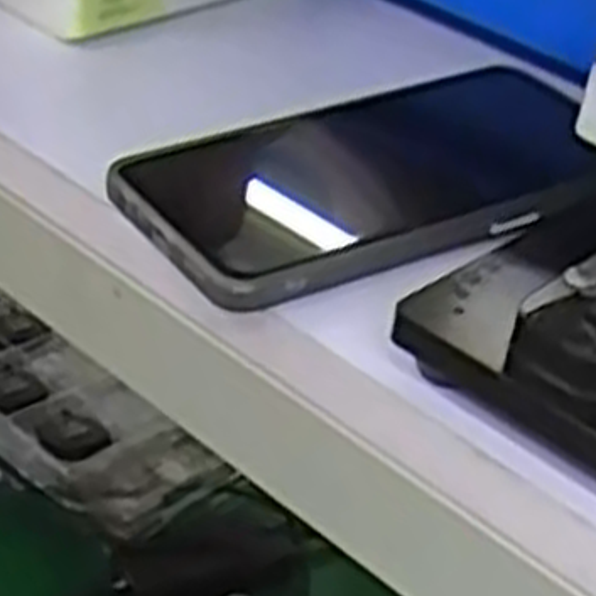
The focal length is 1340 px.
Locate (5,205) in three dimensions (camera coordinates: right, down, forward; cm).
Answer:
(-9.0, -2.9, 40.7)

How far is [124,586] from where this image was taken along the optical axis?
0.856 m

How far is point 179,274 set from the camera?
1.211 ft

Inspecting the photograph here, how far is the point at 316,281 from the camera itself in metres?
0.365

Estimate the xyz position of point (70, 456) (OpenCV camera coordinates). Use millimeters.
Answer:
(-149, 104, 862)

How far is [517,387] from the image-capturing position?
1.070 feet

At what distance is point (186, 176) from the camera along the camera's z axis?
49.7cm

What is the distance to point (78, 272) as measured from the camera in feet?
1.379

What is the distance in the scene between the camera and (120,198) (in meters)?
0.386

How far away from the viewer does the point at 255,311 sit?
0.357 metres

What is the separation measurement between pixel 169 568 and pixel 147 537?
0.025 meters

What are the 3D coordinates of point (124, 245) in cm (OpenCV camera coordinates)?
(-5.0, -1.5, 38.7)

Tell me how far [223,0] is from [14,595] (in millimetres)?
482

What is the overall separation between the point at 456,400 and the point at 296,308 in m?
0.051

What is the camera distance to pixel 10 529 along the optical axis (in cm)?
87.3
